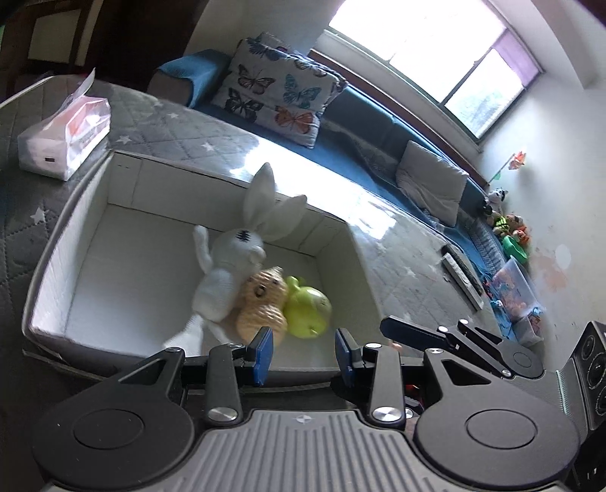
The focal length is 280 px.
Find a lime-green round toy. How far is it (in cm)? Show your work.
Location: (308, 310)
Opposite edges: (305, 338), (309, 287)
Size in pixels = √((309 - 305)² + (338 - 287)²) = 51 px
True size ≈ 4.7 cm
Distance from the camera = focal length · true size / size in pixels = 280 · 4.7 / 51 = 25.8 cm
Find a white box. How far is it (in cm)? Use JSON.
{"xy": [116, 277], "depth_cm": 20.6}
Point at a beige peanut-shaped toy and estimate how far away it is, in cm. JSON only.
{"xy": [266, 289], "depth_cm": 22.9}
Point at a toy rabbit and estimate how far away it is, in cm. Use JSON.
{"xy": [236, 255], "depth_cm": 23.9}
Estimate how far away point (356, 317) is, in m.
0.286
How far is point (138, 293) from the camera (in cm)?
21.1
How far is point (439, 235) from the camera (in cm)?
70.7
